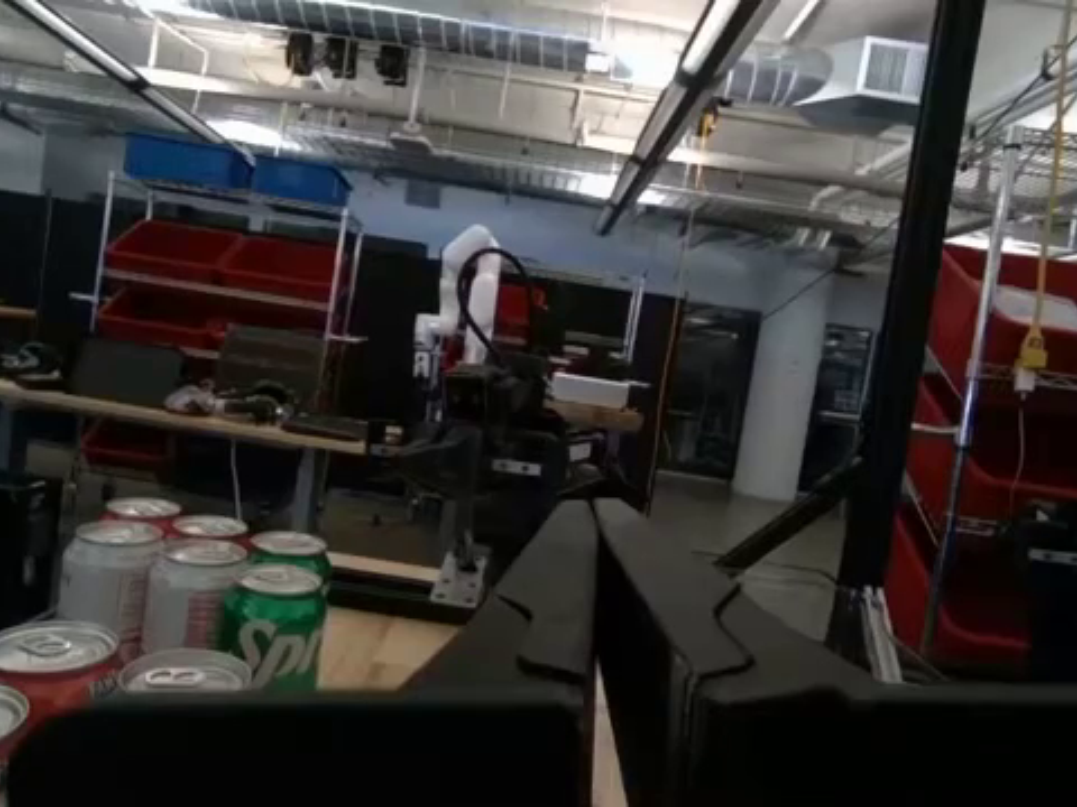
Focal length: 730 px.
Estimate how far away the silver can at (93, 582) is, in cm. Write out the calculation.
Physical size ~ 5.6 cm
Endpoints: (61, 576), (145, 594)
Size in the image = sqrt((145 - 61)**2 + (594 - 576)**2) = 86 px
Depth = focal length * physical size / size in the image = 730 * 5.6 / 86 = 47.5 cm
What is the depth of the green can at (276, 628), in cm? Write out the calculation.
Physical size ~ 6.0 cm
Endpoints: (224, 621), (321, 634)
Size in the image = sqrt((321 - 224)**2 + (634 - 621)**2) = 98 px
Depth = focal length * physical size / size in the image = 730 * 6.0 / 98 = 44.7 cm
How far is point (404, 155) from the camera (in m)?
4.17
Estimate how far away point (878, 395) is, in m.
0.75
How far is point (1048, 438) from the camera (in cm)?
167.7
